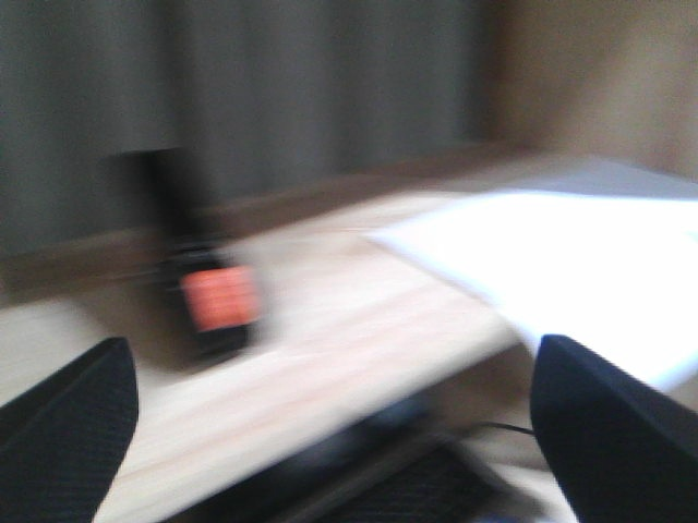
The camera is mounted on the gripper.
Using depth, how far is the stapler seen at (213, 295) from the paper seen at (567, 272)? A rough figure will do.

21 cm

Using depth, how far is the point at (611, 406) from the point at (497, 199)? A rough figure will do.

37 cm

Using depth, how far is the point at (21, 432) from the point at (644, 218)? A rough figure will do.

42 cm

